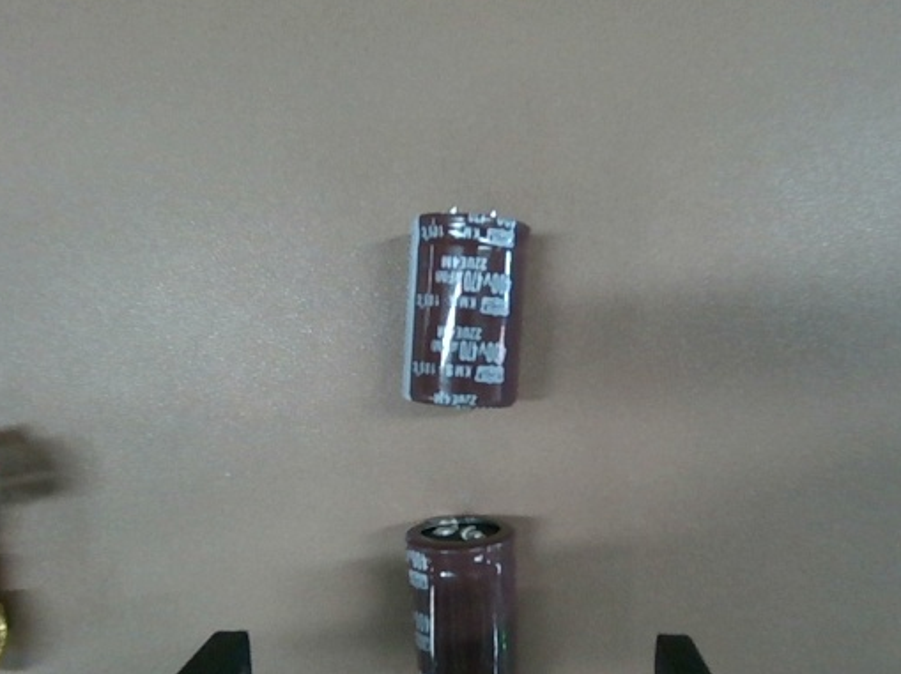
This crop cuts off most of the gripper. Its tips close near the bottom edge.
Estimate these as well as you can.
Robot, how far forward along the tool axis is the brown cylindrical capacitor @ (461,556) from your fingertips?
0.4 in
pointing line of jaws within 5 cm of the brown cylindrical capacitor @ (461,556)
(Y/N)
Y
